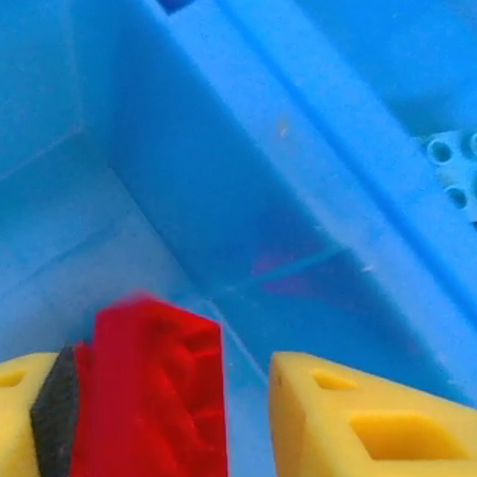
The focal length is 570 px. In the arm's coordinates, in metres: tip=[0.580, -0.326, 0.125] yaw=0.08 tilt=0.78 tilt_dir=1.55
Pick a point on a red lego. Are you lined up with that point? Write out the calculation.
Red lego: pixel (153, 401)
Going straight down, the gripper lands at: (149, 378)
Gap right in the image: about 0.001 m
Gap up in the image: about -0.005 m
Image right, in the arm's axes = (cos(yaw), sin(yaw)) = (cos(0.08), sin(0.08)) = (0.997, 0.080)
Image up, in the arm's axes = (-sin(yaw), cos(yaw)) = (-0.080, 0.997)
Move = gap right * image right + gap up * image up = 0.001 * (0.997, 0.080) + (-0.005) * (-0.080, 0.997) = (0.001, -0.005) m
New position = tip + move = (0.580, -0.326) + (0.001, -0.005) = (0.581, -0.331) m
Length of the move = sqrt(0.001^2 + (-0.005)^2) = 0.005 m
Lined up (within 0.02 m)? 0.005 < 0.02, so yes
